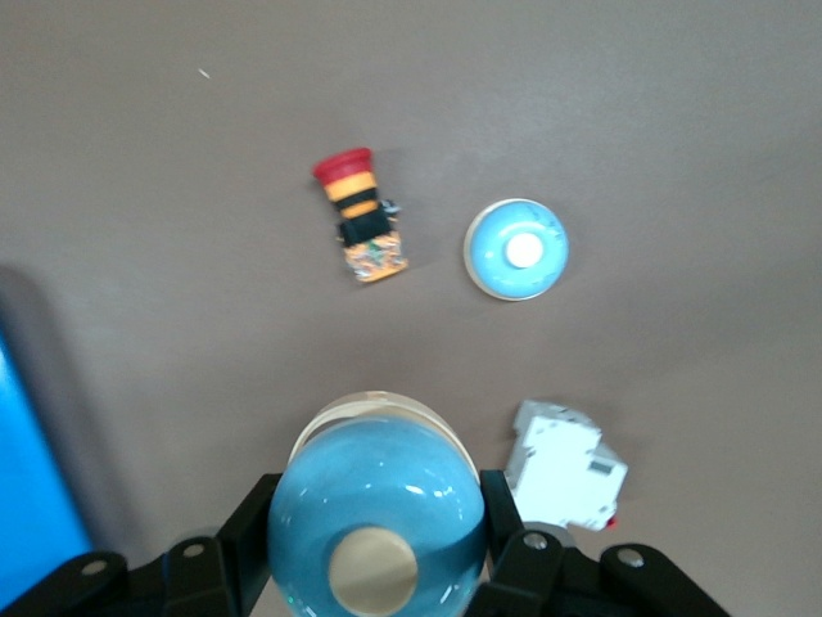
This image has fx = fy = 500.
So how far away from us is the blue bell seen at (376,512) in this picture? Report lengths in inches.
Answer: about 4.6 in
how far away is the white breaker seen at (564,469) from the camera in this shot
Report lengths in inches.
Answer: about 12.0 in
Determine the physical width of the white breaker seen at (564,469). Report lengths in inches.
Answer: about 2.8 in
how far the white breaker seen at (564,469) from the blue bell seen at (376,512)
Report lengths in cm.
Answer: about 22.1 cm
